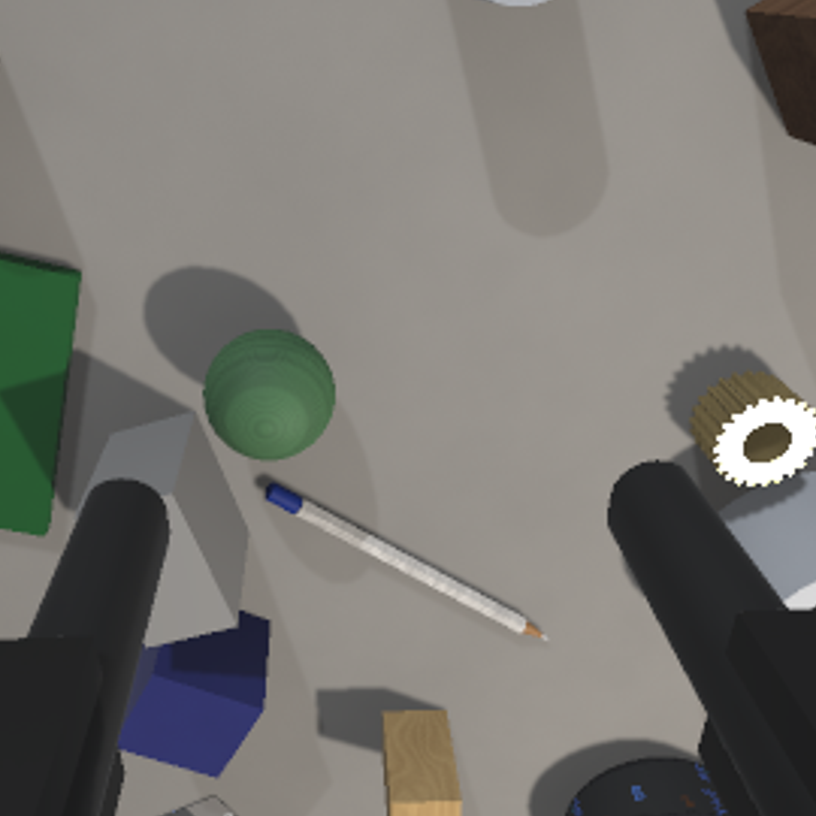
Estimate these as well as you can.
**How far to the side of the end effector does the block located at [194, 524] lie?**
Should be 5.2 centimetres left.

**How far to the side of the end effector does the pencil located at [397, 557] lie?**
Should be 1.8 centimetres right.

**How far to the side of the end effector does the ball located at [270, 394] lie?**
Should be 2.7 centimetres left.

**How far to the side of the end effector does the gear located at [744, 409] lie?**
Should be 13.2 centimetres right.

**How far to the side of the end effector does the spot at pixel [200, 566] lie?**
Should be 5.1 centimetres left.

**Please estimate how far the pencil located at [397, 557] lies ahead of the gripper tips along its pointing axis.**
12.6 centimetres forward.

